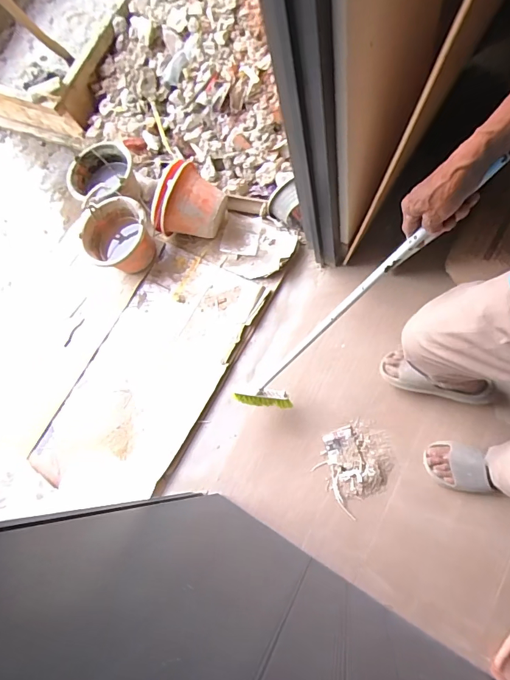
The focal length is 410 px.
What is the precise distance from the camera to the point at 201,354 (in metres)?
1.34

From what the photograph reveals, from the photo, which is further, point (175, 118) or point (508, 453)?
point (175, 118)

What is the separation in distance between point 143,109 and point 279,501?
1571mm

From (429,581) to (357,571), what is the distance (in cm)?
17.1

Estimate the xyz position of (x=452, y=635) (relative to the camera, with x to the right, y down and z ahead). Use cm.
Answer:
(45.9, 68.7, 95.2)

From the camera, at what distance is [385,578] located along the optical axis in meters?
1.03

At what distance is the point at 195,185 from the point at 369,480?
1016 millimetres

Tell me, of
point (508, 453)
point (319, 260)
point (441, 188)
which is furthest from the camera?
point (319, 260)

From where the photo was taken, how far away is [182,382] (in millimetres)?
1321

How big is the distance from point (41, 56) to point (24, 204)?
3.137 ft

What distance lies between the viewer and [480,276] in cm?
112.9

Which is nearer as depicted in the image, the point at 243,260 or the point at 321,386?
the point at 321,386

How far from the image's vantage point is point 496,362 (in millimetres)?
546

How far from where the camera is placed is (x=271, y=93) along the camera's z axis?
138.5cm

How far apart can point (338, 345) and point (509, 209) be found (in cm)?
57.7

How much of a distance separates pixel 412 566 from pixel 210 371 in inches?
29.98

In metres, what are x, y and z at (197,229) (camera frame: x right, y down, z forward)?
(-0.194, -0.373, 1.383)

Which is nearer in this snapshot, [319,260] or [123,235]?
[319,260]

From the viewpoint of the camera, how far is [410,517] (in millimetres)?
1061

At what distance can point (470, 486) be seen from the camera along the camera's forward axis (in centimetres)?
100.7

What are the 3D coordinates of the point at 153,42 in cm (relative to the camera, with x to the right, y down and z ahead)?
(-38.1, -111.1, 153.0)

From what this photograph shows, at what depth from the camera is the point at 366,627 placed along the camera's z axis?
80.6cm

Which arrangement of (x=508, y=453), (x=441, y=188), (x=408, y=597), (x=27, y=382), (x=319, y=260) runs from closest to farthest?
1. (x=441, y=188)
2. (x=508, y=453)
3. (x=408, y=597)
4. (x=319, y=260)
5. (x=27, y=382)
